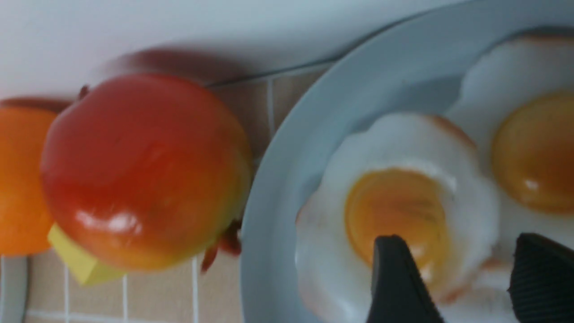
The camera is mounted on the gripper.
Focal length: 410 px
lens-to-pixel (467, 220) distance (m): 0.14
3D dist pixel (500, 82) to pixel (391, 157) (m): 0.04
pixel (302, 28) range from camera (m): 0.14
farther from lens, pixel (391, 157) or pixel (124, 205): pixel (391, 157)
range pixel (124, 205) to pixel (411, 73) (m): 0.11
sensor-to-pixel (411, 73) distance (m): 0.15
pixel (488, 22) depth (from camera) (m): 0.14
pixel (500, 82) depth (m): 0.14
